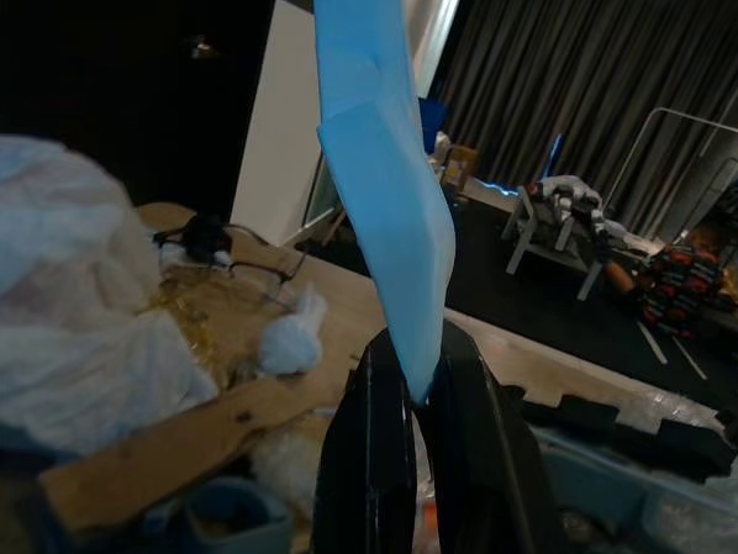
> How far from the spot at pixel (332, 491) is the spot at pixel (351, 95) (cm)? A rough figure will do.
The distance is about 6 cm.
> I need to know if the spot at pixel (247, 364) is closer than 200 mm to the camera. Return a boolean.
false
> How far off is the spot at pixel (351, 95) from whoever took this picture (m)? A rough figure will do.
I'd estimate 0.08 m.
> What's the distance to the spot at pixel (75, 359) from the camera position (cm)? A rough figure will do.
Depth: 24 cm.
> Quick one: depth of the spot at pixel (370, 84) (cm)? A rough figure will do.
About 8 cm from the camera.
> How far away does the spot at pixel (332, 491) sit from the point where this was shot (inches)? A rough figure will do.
About 3 in from the camera.
